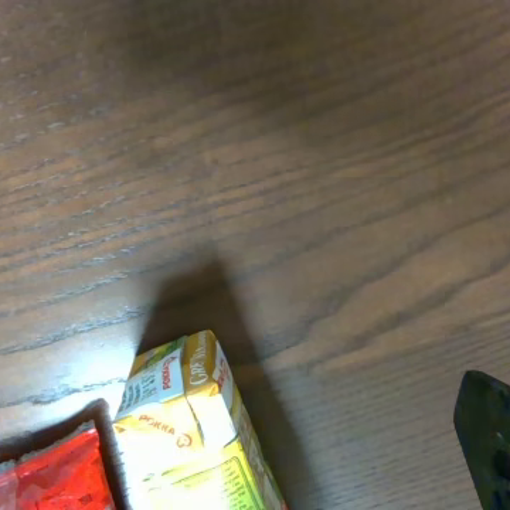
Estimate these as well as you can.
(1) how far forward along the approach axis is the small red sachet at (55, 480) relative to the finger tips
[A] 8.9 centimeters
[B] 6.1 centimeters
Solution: B
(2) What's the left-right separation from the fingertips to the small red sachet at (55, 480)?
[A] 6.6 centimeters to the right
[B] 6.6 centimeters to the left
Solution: B
